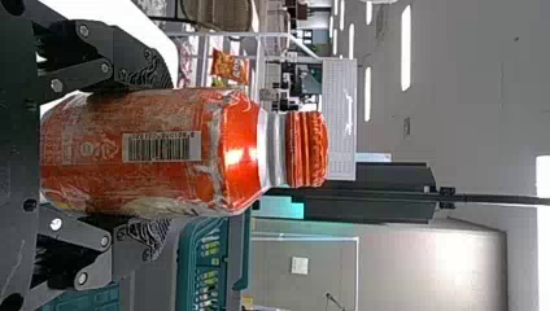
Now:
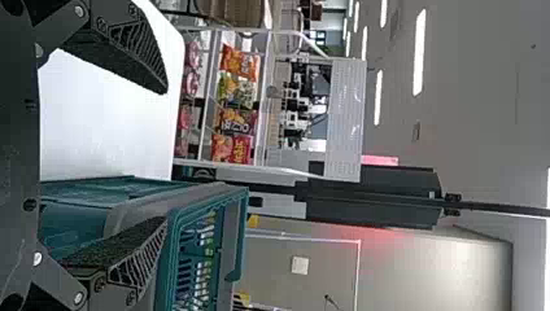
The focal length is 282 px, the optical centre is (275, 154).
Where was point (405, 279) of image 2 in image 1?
[404, 273]
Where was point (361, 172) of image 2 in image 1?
[356, 171]
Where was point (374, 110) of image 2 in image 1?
[364, 107]
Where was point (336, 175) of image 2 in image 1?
[332, 174]
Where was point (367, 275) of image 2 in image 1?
[367, 271]
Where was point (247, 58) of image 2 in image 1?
[237, 62]
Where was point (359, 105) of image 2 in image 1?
[351, 104]
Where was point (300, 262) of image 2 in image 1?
[299, 262]
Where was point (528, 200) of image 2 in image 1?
[518, 189]
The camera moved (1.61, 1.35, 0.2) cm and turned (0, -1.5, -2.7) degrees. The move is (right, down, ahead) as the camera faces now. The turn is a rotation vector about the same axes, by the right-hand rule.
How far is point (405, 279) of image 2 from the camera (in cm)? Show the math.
Same point in image 1: (404, 273)
Lens distortion: small
With the camera's turn undone = (404, 273) rotated by (0, 1.5, 2.7) degrees = (407, 281)
Shift in x = 407 − 405 = 2 px, too small to triangulate
Depth ≈ 211.6 cm
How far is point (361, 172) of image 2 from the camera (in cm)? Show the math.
Same point in image 1: (356, 171)
Lens distortion: small
With the camera's turn undone = (356, 171) rotated by (0, 1.5, 2.7) degrees = (363, 175)
Shift in y = 175 − 172 = 3 px, too small to triangulate
Depth ≈ 158.8 cm
